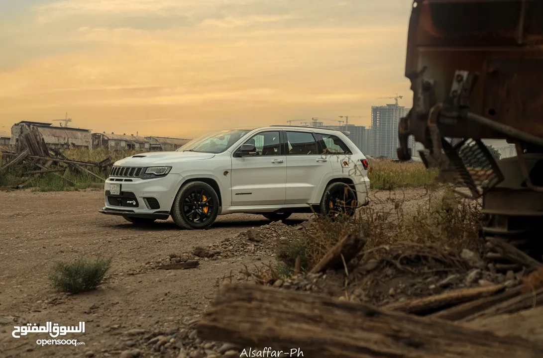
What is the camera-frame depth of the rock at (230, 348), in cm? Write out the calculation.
Edges: (219, 352), (239, 347)
Physical size across the line of sight ≈ 14.4 cm
Size in pixels = √((239 - 219)² + (352 - 347)²) = 21 px
Focal length ≈ 680 px
Depth = focal length · physical size / size in pixels = 680 · 14.4 / 21 = 466.3 cm
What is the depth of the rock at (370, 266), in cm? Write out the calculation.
Edges: (363, 271), (378, 260)
Physical size across the line of sight ≈ 14.3 cm
Size in pixels = √((378 - 363)² + (271 - 260)²) = 19 px
Depth = focal length · physical size / size in pixels = 680 · 14.3 / 19 = 511.8 cm
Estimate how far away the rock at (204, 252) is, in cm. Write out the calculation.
Edges: (193, 250), (215, 254)
Physical size across the line of sight ≈ 28.8 cm
Size in pixels = √((215 - 193)² + (254 - 250)²) = 22 px
Depth = focal length · physical size / size in pixels = 680 · 28.8 / 22 = 890.2 cm
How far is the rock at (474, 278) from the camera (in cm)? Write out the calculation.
Edges: (480, 269), (466, 285)
Physical size across the line of sight ≈ 14.2 cm
Size in pixels = √((480 - 466)² + (285 - 269)²) = 21 px
Depth = focal length · physical size / size in pixels = 680 · 14.2 / 21 = 459.8 cm
